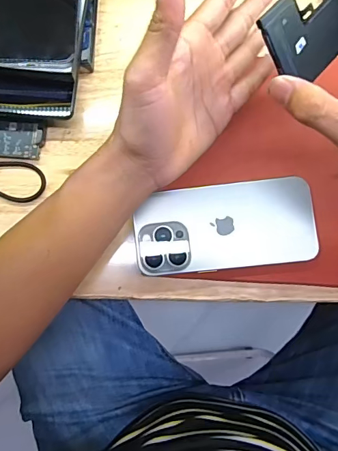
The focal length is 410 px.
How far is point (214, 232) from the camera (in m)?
0.328
